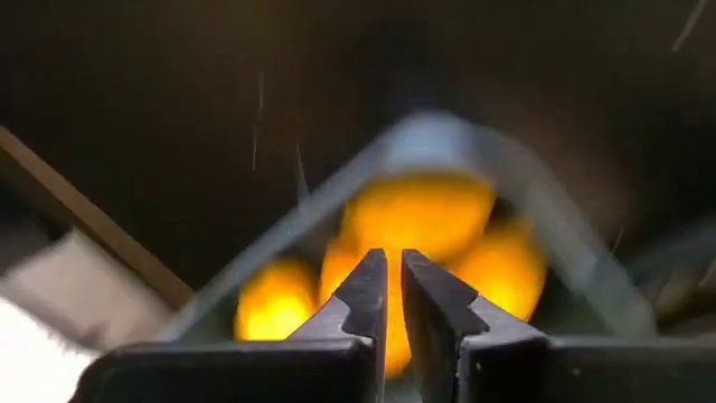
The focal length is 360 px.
Prompt: Tell me the distance from the camera to the surface at [652, 227]. In cm, please.
Response: 20.3

Prompt: Tell me the distance from the camera to the surface at [96, 75]. In cm, please.
Response: 18.7

Prompt: Tell me the distance from the camera to the surface at [663, 171]. In cm, please.
Response: 18.8

Prompt: Tell me the distance from the camera to the surface at [614, 136]. In cm, please.
Response: 18.2

